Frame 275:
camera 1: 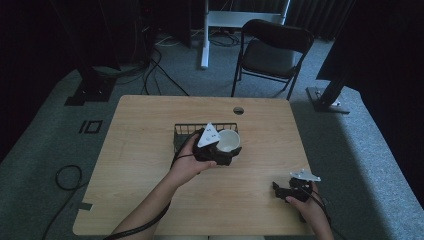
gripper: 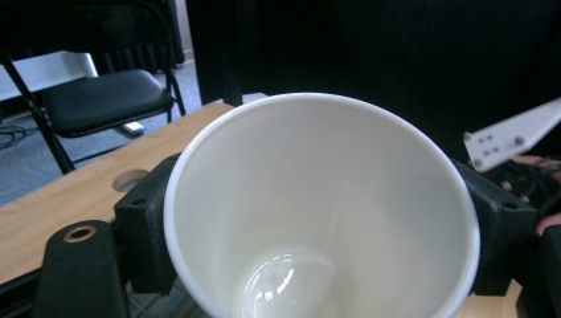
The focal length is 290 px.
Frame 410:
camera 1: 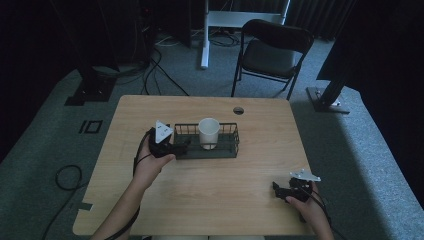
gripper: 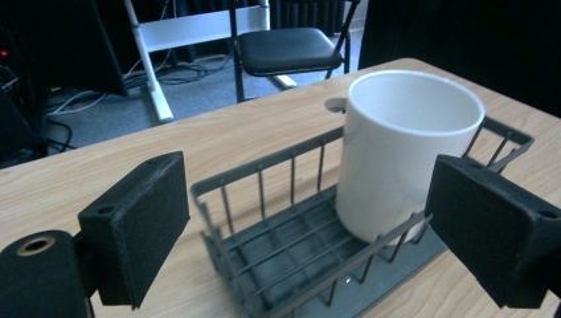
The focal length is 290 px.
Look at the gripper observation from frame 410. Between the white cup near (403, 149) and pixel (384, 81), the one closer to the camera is the white cup near (403, 149).
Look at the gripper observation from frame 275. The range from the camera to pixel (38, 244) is 31 centimeters.
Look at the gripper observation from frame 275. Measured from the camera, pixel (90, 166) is 41 centimeters away.
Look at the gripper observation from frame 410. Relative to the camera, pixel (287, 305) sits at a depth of 13 centimeters.
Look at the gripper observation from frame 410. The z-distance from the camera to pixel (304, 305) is 20 centimeters.
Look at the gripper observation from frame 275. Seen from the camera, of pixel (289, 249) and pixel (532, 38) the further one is pixel (532, 38).
